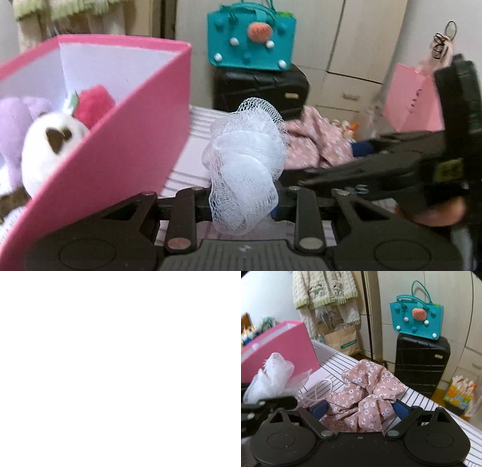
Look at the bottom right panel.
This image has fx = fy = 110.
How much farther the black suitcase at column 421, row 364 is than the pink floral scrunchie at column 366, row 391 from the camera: 19.2 in.
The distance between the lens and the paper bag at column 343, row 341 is 40.5 in.
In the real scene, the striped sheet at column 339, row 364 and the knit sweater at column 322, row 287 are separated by 31.8 in, point to point.
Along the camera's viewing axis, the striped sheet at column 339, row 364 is 9.5 in out.
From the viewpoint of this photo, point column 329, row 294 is 27.7 in away.
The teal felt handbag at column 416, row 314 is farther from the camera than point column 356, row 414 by 13.7 in.
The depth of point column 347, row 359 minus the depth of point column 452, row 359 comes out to -15.5 in.
